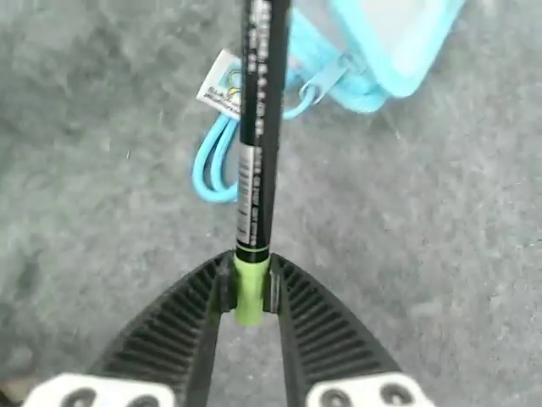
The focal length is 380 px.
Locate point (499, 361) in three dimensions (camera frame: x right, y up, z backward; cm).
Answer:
(14.9, -10.7, -26.1)

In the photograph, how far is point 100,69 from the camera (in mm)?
202

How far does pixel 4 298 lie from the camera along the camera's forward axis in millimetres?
192

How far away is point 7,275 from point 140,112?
4.20 inches

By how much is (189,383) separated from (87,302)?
0.492 ft

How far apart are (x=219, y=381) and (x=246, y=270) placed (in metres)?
0.125

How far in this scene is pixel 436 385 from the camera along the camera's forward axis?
0.249 meters

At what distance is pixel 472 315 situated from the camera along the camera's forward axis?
0.255 m

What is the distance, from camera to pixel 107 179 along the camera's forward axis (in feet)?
0.666

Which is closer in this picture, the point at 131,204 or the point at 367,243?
the point at 131,204

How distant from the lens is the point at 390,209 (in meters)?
0.241

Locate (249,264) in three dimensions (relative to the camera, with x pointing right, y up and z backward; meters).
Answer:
(-0.010, -0.020, -0.122)

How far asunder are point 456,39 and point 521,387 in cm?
24.2

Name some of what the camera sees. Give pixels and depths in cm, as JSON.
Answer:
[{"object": "black pen", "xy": [256, 127], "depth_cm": 9.6}]

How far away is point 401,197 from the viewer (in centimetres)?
24.3

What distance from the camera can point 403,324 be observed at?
0.798 feet

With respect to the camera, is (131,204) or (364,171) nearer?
(131,204)

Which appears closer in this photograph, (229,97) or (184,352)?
(184,352)
